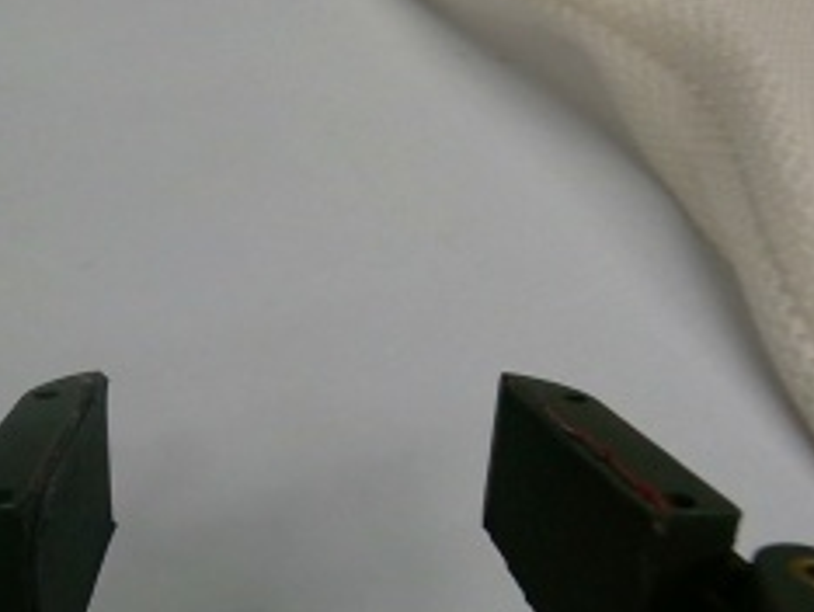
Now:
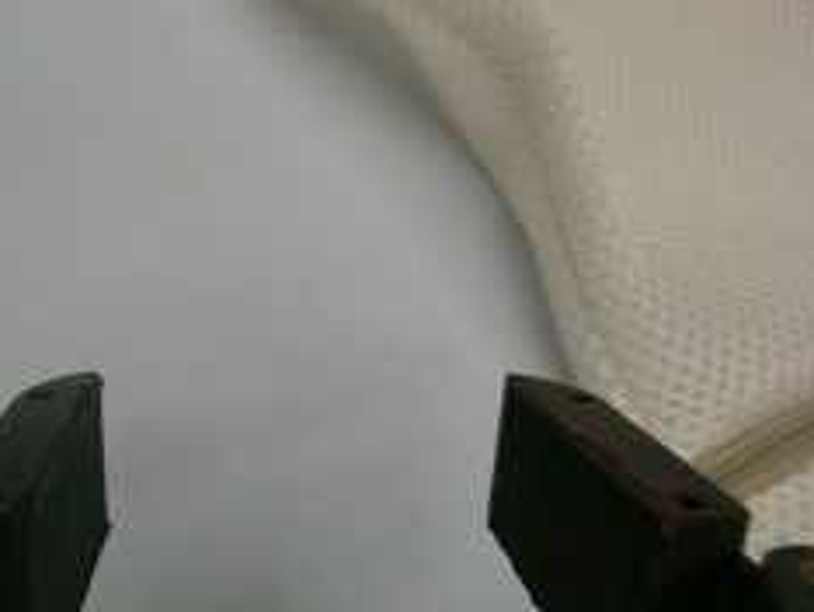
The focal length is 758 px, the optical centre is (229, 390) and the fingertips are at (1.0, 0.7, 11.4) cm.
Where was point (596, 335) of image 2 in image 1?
[800, 319]
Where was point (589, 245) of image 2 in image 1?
[795, 237]
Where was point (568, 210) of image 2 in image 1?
[771, 207]
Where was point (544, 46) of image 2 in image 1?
[745, 64]
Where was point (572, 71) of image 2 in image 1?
[775, 85]
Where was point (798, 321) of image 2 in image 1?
out of view
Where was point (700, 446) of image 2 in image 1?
out of view
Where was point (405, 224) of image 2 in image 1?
[594, 224]
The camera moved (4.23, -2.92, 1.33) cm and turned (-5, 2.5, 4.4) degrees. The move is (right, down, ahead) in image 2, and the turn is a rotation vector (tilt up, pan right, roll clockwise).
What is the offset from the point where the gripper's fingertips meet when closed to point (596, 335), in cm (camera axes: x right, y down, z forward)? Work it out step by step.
Same point in image 1: (800, 319)
Lens distortion: small
Corrected for the turn = (800, 319) rotated by (5, -2.5, -4.4) degrees = (748, 213)
Disparity in x = 748 − 596 = 152 px
Pixels from centre = 748 − 229 = 519 px
Depth = (focal length × move right − pixels from centre × move ahead) / disparity = (758 × 4.23 − 519 × 1.33) / 152 = (3206.34 − 690.27) / 152 = 2516.07 / 152 = 16.6 cm
Right of the camera = (x − centre x) × depth / focal length = (596 − 229) × 16.6 / 758 = 8.0 cm
Down from the camera = (y − centre y) × depth / focal length = (335 − 390) × 16.6 / 758 = -1.2 cm
Offset = (right, down, depth) − fingertips = (8.0, -1.2, 16.6) − (1.0, 0.7, 11.4) = (7.0, -1.9, 5.2) cm
Between the fingers? no
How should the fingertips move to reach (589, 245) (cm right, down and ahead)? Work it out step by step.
Same point in image 1: (795, 237)
Lens distortion: small
Corrected for the turn = (795, 237) rotated by (5, -2.5, -4.4) degrees = (742, 131)
Disparity in x = 742 − 589 = 153 px
Pixels from centre = 742 − 229 = 513 px
Depth = (focal length × move right − pixels from centre × move ahead) / disparity = (758 × 4.23 − 513 × 1.33) / 153 = (3206.34 − 682.29) / 153 = 2524.05 / 153 = 16.5 cm
Right of the camera = (x − centre x) × depth / focal length = (589 − 229) × 16.5 / 758 = 7.8 cm
Down from the camera = (y − centre y) × depth / focal length = (245 − 390) × 16.5 / 758 = -3.2 cm
Offset = (right, down, depth) − fingertips = (7.8, -3.2, 16.5) − (1.0, 0.7, 11.4) = (6.8, -3.9, 5.1) cm
Between the fingers? no
